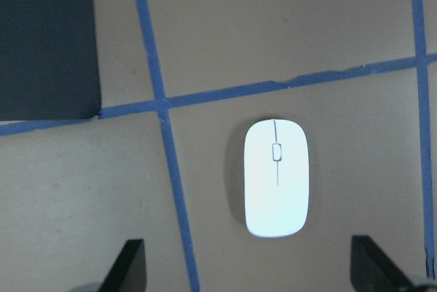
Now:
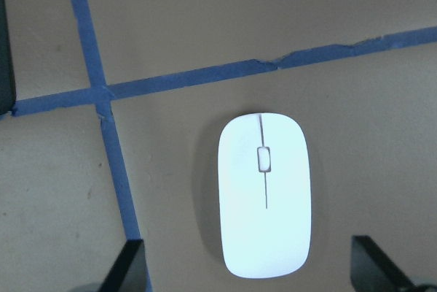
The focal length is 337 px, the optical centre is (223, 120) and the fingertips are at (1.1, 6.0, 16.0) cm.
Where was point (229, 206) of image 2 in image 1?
[252, 184]
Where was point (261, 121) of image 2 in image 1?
[275, 125]
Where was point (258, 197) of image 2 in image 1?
[272, 178]
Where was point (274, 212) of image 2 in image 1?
[282, 188]
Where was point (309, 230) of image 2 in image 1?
[307, 202]
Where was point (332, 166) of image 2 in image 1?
[325, 157]
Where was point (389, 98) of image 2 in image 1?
[368, 109]
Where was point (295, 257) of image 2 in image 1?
[297, 221]
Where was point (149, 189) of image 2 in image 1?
[193, 172]
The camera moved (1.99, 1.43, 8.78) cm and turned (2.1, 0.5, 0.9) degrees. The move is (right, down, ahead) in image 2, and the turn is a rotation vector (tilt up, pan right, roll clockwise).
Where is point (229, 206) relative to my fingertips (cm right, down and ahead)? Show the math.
Match in image 1: (252, 184)
Lens distortion: small
Without the rotation = (252, 184) rotated by (-2.1, -0.5, -0.9) degrees = (250, 196)
Disparity in x = 250 - 229 = 21 px
Pixels from centre = 250 - 223 = 27 px
Depth = (focal length * move right - pixels from centre * move ahead) / disparity = (337 * 1.99 - 27 * 8.78) / 21 = (670.63 - 237.06) / 21 = 433.57 / 21 = 20.6 cm
Right of the camera = (x - centre x) * depth / focal length = (229 - 223) * 20.6 / 337 = 0.4 cm
Down from the camera = (y - centre y) * depth / focal length = (206 - 120) * 20.6 / 337 = 5.3 cm
Offset = (right, down, depth) - fingertips = (0.4, 5.3, 20.6) - (1.1, 6.0, 16.0) = (-0.7, -0.7, 4.6) cm
Between the fingers? no
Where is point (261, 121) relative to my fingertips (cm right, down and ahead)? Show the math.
Match in image 1: (275, 125)
Lens distortion: small
Without the rotation = (275, 125) rotated by (-2.1, -0.5, -0.9) degrees = (272, 137)
Disparity in y = 137 - 121 = 16 px
Pixels from centre = 137 - 120 = 17 px
Depth = (focal length * move down - pixels from centre * move ahead) / disparity = (337 * 1.43 - 17 * 8.78) / 16 = (481.91 - 149.26) / 16 = 332.65 / 16 = 20.8 cm
Right of the camera = (x - centre x) * depth / focal length = (261 - 223) * 20.8 / 337 = 2.3 cm
Down from the camera = (y - centre y) * depth / focal length = (121 - 120) * 20.8 / 337 = 0.1 cm
Offset = (right, down, depth) - fingertips = (2.3, 0.1, 20.8) - (1.1, 6.0, 16.0) = (1.2, -5.9, 4.8) cm
Between the fingers? no
